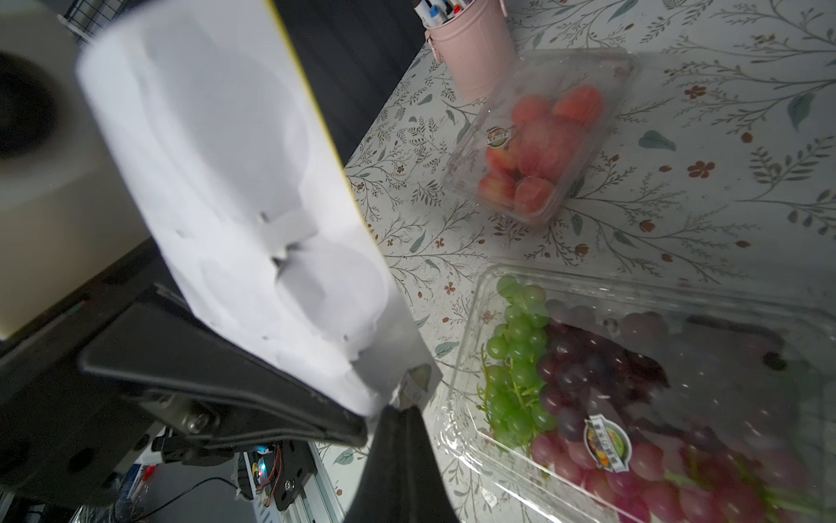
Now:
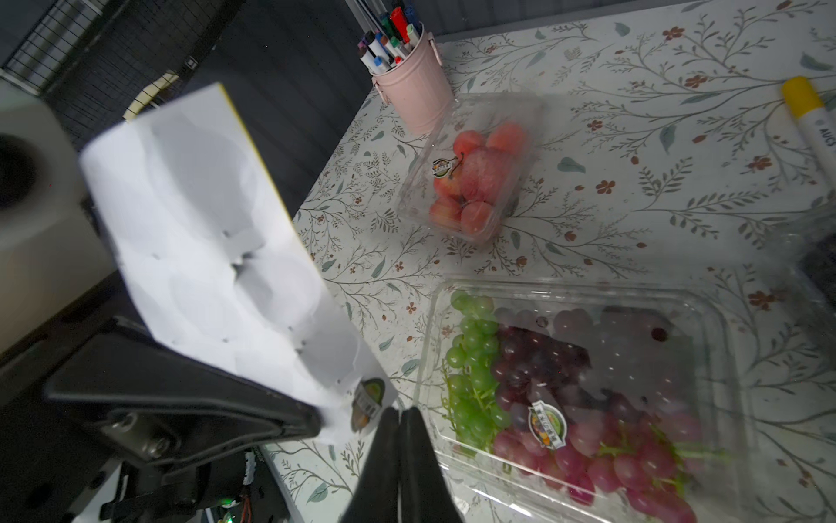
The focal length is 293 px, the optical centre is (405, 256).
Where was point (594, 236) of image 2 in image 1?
[679, 228]
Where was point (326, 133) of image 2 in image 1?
[371, 95]
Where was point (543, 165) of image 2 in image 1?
[619, 140]
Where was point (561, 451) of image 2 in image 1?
[619, 474]
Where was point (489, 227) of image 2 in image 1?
[549, 209]
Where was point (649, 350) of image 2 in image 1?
[748, 374]
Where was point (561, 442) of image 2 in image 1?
[622, 466]
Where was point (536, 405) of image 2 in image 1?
[594, 419]
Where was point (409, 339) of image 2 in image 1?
[445, 320]
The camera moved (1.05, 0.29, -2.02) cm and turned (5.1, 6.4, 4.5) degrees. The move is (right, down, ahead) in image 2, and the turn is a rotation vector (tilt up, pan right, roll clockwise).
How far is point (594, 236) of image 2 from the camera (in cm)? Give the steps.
Match in image 1: (679, 228)
Lens distortion: small
Without the rotation = (679, 228) rotated by (-5.1, -6.4, -4.5) degrees = (620, 237)
Shift in x = 620 - 594 = 26 px
Pixels from centre = 620 - 405 = 215 px
Depth = (focal length * move right - pixels from centre * move ahead) / shift = (293 * 1.05 - 215 * (-2.02)) / 26 = (307.65 - (-434.3)) / 26 = 741.95 / 26 = 28.5 cm
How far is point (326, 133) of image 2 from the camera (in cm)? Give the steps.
Match in image 1: (371, 95)
Lens distortion: small, but non-square pixels can throw off triangulation
Estimated depth: about 67.4 cm
